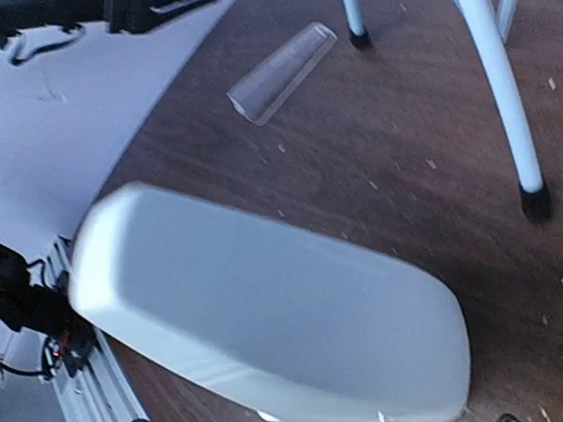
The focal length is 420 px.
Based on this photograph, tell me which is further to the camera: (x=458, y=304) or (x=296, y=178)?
(x=296, y=178)

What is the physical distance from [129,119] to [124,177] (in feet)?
0.473

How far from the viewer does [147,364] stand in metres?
0.389

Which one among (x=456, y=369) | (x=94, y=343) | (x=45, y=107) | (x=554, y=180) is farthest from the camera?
(x=45, y=107)

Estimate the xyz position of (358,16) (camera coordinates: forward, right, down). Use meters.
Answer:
(0.358, 0.069, -0.182)

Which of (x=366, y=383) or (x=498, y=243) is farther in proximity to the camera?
(x=498, y=243)

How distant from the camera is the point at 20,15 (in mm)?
284

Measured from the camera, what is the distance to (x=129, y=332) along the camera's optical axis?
0.113 meters

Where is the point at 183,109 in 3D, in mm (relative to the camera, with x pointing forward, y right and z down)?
(591, -144, -148)

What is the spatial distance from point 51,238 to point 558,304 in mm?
756

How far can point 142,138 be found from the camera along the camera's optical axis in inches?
25.23

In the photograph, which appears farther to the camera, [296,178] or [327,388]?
[296,178]

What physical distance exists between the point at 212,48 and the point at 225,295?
0.594m

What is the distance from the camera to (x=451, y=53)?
327 mm

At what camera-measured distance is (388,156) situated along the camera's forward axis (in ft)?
1.054

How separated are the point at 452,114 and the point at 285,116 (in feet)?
0.597

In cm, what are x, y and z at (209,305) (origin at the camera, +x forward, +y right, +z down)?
(12.1, -2.2, 2.8)

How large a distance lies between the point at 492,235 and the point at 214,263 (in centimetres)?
19.1

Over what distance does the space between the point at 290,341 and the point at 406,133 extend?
0.232 m

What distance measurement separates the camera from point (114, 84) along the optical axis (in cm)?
67.0

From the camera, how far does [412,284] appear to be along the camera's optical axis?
0.632 feet

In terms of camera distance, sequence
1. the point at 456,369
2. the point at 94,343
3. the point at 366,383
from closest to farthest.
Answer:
the point at 366,383
the point at 456,369
the point at 94,343

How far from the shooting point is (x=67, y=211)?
68.9 cm
